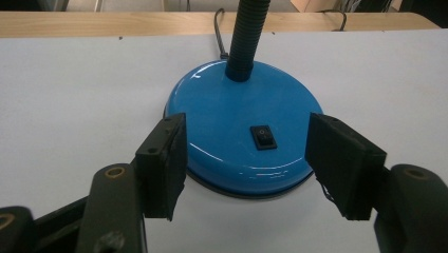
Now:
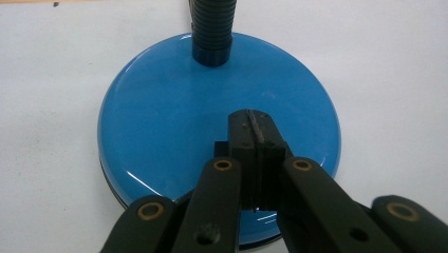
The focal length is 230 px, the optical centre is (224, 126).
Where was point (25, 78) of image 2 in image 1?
[106, 87]
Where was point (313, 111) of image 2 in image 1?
[307, 111]
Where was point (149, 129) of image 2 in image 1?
[201, 117]
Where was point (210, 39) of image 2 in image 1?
[240, 63]
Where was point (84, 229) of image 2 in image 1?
hidden
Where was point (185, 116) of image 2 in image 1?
[223, 111]
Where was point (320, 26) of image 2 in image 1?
[313, 58]
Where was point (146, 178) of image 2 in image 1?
[202, 146]
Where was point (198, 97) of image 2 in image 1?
[231, 100]
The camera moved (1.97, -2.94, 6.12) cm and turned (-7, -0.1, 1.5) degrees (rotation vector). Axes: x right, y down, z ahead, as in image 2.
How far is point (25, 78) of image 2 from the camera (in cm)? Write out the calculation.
Same point in image 1: (106, 87)
Lens distortion: small
Without the rotation = (106, 87) rotated by (7, 0.1, -1.5) degrees = (102, 61)
Shift in x = 102 - 25 = 77 px
Pixels from centre = 102 - 224 = -122 px
Depth = (focal length * move right - pixels from centre * move ahead) / shift = (230 * 1.97 - (-122) * 6.12) / 77 = (453.1 - (-746.64)) / 77 = 1199.74 / 77 = 15.6 cm
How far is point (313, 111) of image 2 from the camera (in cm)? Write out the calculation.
Same point in image 1: (307, 111)
Lens distortion: small
Without the rotation = (307, 111) rotated by (7, 0.1, -1.5) degrees = (308, 80)
Shift in y = 80 - 111 = -31 px
Pixels from centre = 80 - 126 = -46 px
Depth = (focal length * move down - pixels from centre * move ahead) / shift = (230 * (-2.94) - (-46) * 6.12) / (-31) = (-676.2 - (-281.52)) / (-31) = -394.68 / (-31) = 12.7 cm
